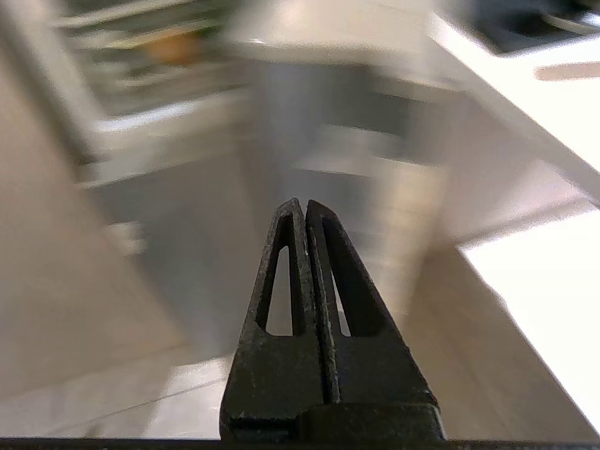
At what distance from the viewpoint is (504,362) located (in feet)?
4.05

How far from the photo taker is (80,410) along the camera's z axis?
1171 millimetres

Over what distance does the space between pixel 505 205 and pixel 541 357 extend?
0.47 metres

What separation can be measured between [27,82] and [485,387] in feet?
4.30

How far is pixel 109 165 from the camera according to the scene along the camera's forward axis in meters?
0.67

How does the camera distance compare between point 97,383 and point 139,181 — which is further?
point 97,383

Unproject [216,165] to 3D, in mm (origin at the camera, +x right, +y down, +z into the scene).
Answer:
(-149, -105, 707)

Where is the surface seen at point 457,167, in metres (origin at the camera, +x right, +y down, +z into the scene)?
(0.412, -0.153, 1.096)

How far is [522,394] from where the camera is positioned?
3.860 ft

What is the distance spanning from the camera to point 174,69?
0.66 meters

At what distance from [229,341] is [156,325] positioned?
22.4 centimetres

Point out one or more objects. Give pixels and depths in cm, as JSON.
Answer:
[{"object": "tan-orange blob", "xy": [174, 47], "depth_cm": 62.7}]

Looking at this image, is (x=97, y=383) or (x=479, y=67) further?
(x=97, y=383)

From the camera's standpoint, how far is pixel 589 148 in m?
0.54

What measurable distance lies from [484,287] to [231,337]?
0.86 metres

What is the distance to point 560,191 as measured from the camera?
1.41m

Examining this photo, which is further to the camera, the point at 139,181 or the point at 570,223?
the point at 570,223

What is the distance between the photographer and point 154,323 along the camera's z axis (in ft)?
3.82
